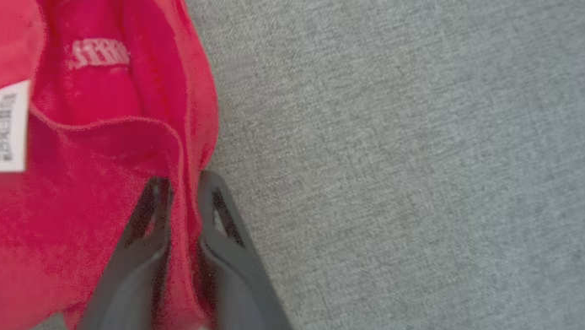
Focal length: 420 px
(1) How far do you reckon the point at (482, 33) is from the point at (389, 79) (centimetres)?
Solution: The distance separating the point at (482, 33) and the point at (389, 79) is roughly 3.3 centimetres.
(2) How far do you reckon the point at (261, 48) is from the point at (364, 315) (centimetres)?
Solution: The distance separating the point at (261, 48) and the point at (364, 315) is roughly 8.3 centimetres.
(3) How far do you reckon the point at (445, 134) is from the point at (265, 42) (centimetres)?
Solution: The distance separating the point at (445, 134) and the point at (265, 42) is roughly 5.9 centimetres.
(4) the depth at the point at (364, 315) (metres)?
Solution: Relative to the camera, the point at (364, 315) sits at a depth of 0.122 metres.
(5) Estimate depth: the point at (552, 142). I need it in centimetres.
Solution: Relative to the camera, the point at (552, 142) sits at a depth of 13.9 centimetres.
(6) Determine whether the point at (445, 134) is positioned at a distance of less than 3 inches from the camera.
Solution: No
